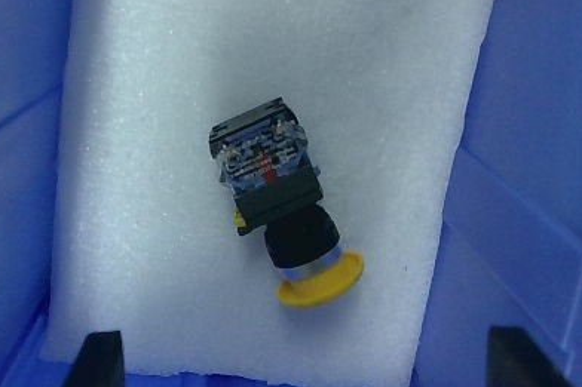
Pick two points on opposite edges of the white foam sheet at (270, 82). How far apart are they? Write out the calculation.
Actual span: about 16.6 cm
Endpoints: (69, 48), (462, 115)
Apparent span = sqrt((462 - 69)^2 + (115 - 48)^2) = 399 px
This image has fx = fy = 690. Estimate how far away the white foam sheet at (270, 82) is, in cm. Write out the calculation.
Distance = focal length * actual span / apparent span = 690 * 16.6 / 399 = 28.7 cm
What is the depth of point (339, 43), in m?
0.284
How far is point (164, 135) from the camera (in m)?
0.290
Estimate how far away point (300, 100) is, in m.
0.288
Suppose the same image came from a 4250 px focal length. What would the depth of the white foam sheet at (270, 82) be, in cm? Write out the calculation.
Distance = focal length * actual span / apparent span = 4250 * 16.6 / 399 = 176.8 cm
